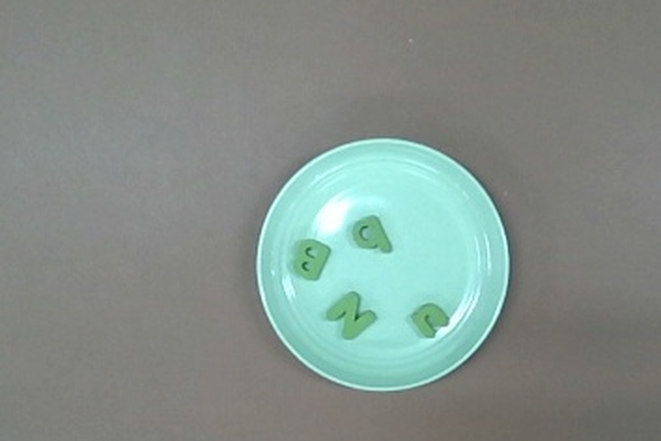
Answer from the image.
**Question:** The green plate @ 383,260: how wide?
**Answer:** 20.0 centimetres

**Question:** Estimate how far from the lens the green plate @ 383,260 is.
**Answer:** 59.4 centimetres

